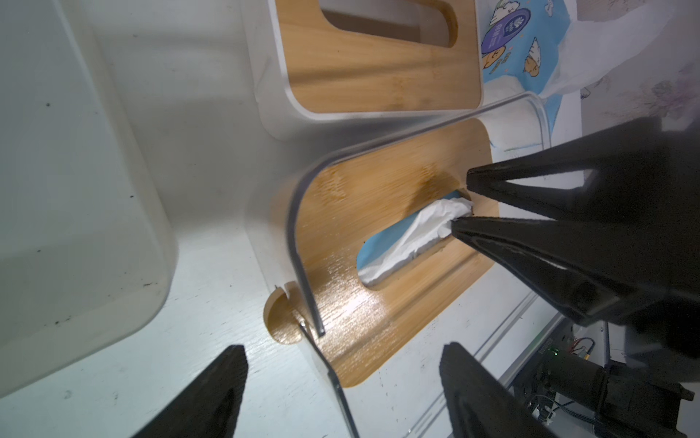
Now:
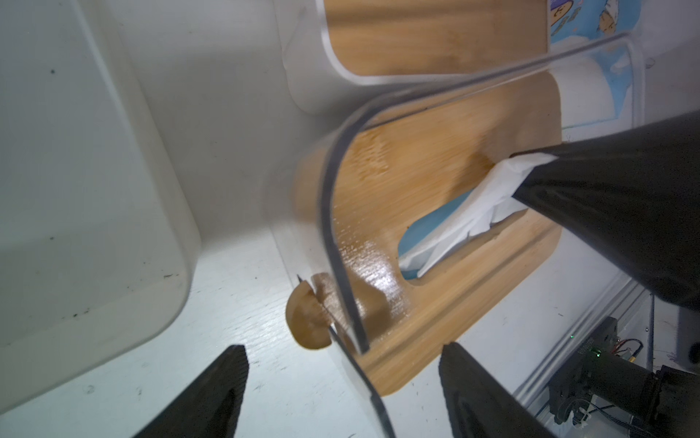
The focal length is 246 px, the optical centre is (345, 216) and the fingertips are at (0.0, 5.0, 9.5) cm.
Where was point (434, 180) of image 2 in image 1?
[385, 204]
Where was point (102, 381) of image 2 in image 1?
[79, 386]
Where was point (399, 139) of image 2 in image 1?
[354, 173]
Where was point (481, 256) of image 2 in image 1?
[430, 265]
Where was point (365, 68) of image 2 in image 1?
[324, 108]
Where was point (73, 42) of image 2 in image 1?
[69, 81]
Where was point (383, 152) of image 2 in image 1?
[341, 183]
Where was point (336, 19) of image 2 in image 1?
[297, 79]
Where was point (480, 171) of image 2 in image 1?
[425, 195]
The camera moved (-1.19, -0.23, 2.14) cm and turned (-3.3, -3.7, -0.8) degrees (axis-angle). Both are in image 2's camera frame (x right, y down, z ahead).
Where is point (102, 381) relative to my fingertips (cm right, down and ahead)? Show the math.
In image 1: (79, 386)
Lens distortion: small
Without the rotation = (79, 386) rotated by (3.3, 3.7, 0.8) degrees = (118, 353)
Parallax in y = 353 - 381 = -28 px
Pixels from centre = 353 - 216 = 137 px
Depth = (focal length × move down - pixels from centre × move ahead) / parallax = (246 × (-0.23) - 137 × 2.14) / (-28) = (-56.58 - 293.18) / (-28) = -349.76 / (-28) = 12.5 cm
Right of the camera ≈ -12.4 cm
Down from the camera ≈ 7.9 cm
From the fingertips = (right, down, depth) - fingertips = (-12.4, 7.9, 12.5) - (0.0, 5.0, 9.5) = (-12.4, 2.9, 3.0) cm
Between the fingers? no
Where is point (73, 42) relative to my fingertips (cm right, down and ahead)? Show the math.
In image 1: (69, 81)
Lens distortion: small
Without the rotation = (69, 81) rotated by (3.3, 3.7, 0.8) degrees = (96, 68)
Parallax in y = 68 - 42 = 26 px
Pixels from centre = 68 - 216 = -148 px
Depth = (focal length × move down - pixels from centre × move ahead) / parallax = (246 × (-0.23) - (-148) × 2.14) / 26 = (-56.58 - (-316.72)) / 26 = 260.14 / 26 = 10.0 cm
Right of the camera ≈ -11.1 cm
Down from the camera ≈ -6.6 cm
From the fingertips = (right, down, depth) - fingertips = (-11.1, -6.6, 10.0) - (0.0, 5.0, 9.5) = (-11.1, -11.6, 0.5) cm
Between the fingers? no
